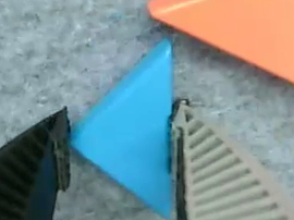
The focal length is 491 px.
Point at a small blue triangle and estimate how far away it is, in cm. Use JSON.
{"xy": [133, 135], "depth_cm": 11.7}
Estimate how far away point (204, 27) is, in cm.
10.3
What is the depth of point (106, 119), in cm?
11.6
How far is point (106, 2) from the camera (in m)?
0.112
